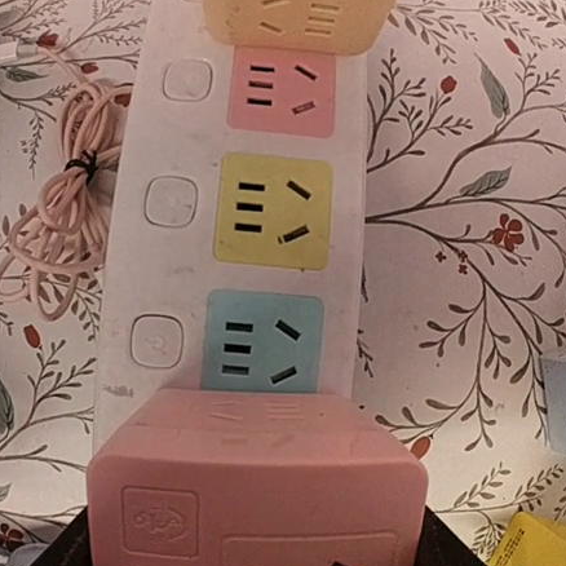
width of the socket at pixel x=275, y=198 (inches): 1.3
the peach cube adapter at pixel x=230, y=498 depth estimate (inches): 2.6
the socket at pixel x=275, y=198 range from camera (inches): 5.1
